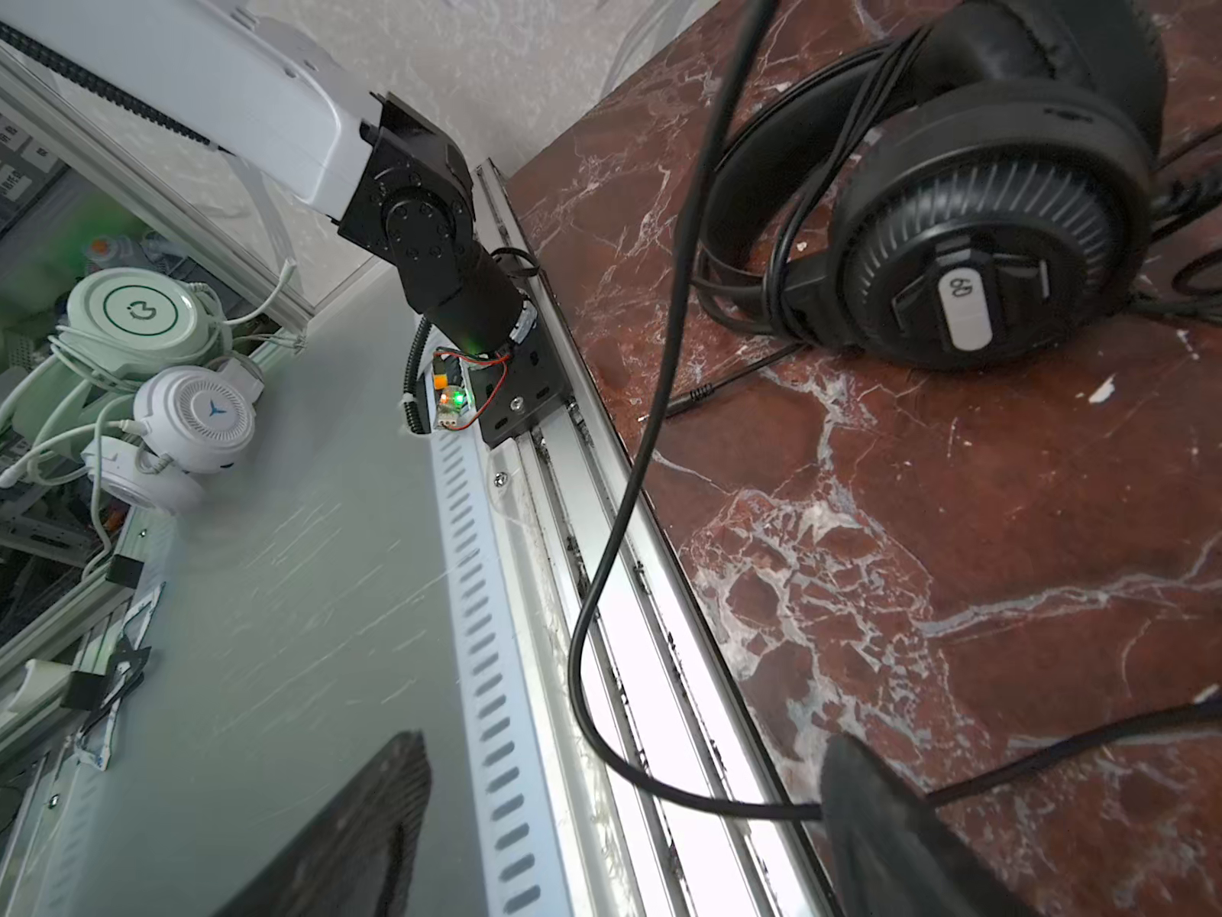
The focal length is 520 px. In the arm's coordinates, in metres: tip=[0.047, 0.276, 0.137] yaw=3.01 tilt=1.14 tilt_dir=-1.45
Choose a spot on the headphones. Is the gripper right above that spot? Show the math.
Headphones: at (989, 227)
Where the gripper would land: (779, 798)
Error right in the image ≈ 0.113 m
Error up in the image ≈ 0.139 m
Image right, in the arm's axes = (cos(yaw), sin(yaw)) = (cos(3.01), sin(3.01)) = (-0.991, 0.131)
Image up, in the arm's axes = (-sin(yaw), cos(yaw)) = (-0.131, -0.991)
Move = error right × image right + error up × image up = 0.113 × (-0.991, 0.131) + 0.139 × (-0.131, -0.991) = (-0.130, -0.123) m
New position = tip + move = (0.047, 0.276) + (-0.130, -0.123) = (-0.083, 0.153) m
Length of the move = √((-0.130)² + (-0.123)²) = 0.179 m
Lined up (within 0.02 m)? 0.179 ≥ 0.02, so no
